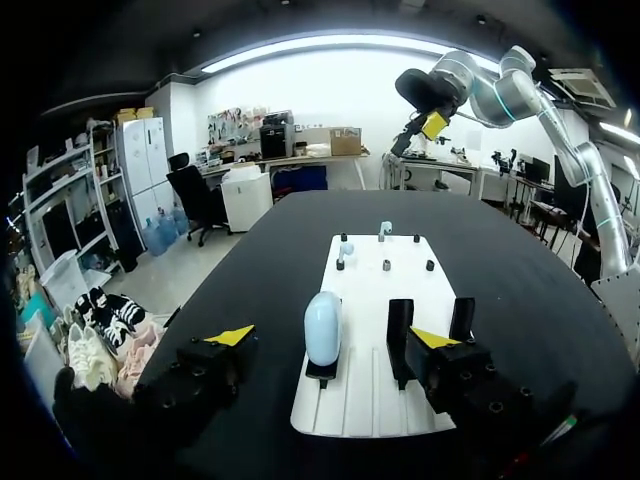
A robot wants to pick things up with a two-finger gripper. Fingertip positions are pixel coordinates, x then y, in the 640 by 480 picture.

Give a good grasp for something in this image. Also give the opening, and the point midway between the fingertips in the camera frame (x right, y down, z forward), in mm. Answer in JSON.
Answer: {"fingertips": [[332, 266], [357, 260]], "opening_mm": 35, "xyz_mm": [14, 15, 272]}

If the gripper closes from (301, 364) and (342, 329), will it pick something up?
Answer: No

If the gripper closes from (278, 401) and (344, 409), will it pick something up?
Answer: No

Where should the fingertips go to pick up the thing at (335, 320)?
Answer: [[294, 339], [355, 341]]

